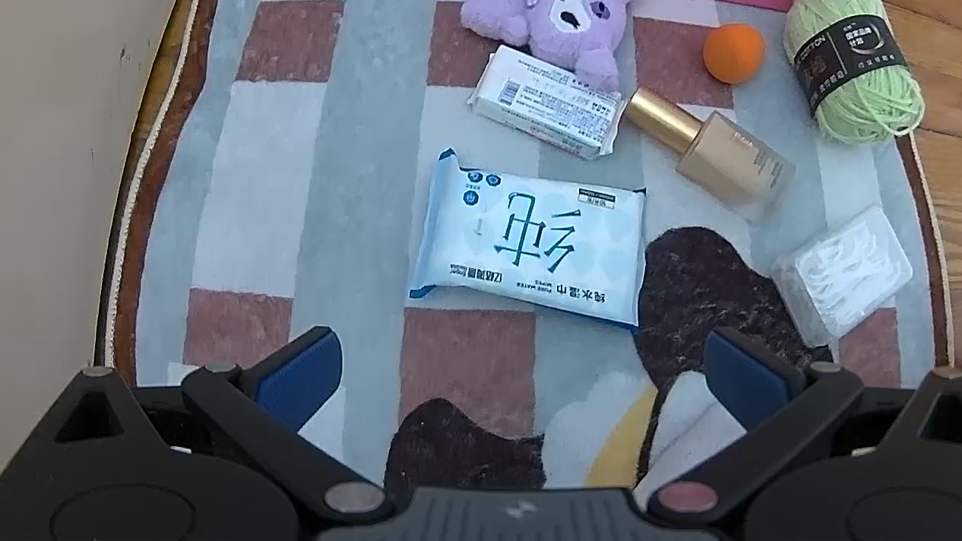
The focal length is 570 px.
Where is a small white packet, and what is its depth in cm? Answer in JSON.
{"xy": [550, 102], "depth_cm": 32.8}
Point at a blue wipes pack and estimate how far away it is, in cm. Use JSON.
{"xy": [530, 245], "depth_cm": 30.0}
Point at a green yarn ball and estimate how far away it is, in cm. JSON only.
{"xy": [852, 58], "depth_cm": 31.4}
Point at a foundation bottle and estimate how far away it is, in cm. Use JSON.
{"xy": [716, 150], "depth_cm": 31.7}
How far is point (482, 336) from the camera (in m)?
0.303
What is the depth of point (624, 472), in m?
0.284
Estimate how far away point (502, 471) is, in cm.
28.0
